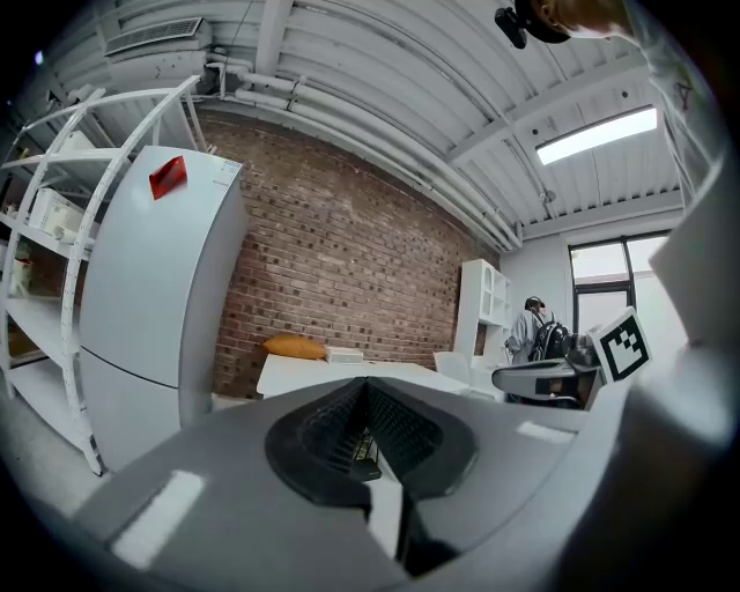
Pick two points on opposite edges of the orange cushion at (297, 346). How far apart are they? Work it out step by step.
Physical size ≈ 35.3 cm
Endpoints: (265, 342), (324, 350)
Size in the image = √((324 − 265)² + (350 − 342)²) = 60 px
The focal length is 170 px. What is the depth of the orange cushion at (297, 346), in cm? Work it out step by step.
Depth = focal length × physical size / size in the image = 170 × 35.3 / 60 = 100.0 cm
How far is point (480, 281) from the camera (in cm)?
176.4
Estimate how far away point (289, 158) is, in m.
1.165
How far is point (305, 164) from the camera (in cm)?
122.8
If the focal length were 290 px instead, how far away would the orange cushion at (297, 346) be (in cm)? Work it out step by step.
Depth = focal length × physical size / size in the image = 290 × 35.3 / 60 = 170.6 cm
